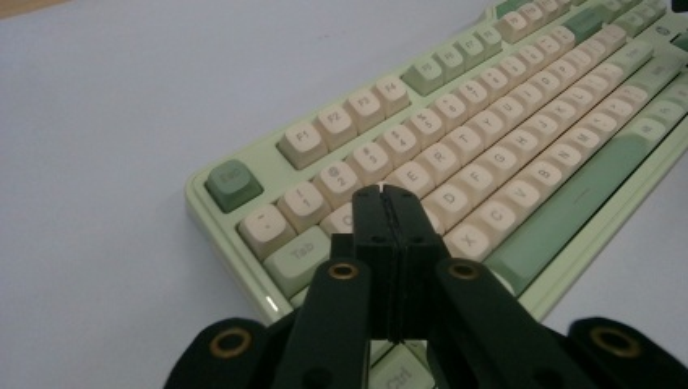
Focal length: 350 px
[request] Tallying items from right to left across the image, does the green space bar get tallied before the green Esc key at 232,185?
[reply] yes
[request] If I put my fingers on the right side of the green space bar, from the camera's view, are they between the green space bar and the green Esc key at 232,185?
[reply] no
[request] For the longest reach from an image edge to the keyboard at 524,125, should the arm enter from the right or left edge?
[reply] left
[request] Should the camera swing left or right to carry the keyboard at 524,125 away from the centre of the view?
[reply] left
